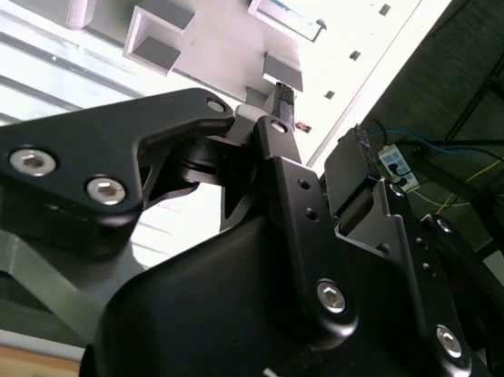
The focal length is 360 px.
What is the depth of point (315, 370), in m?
0.06
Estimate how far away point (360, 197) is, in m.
0.13
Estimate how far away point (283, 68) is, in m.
0.29
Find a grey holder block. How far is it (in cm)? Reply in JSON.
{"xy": [160, 22], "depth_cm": 23.7}
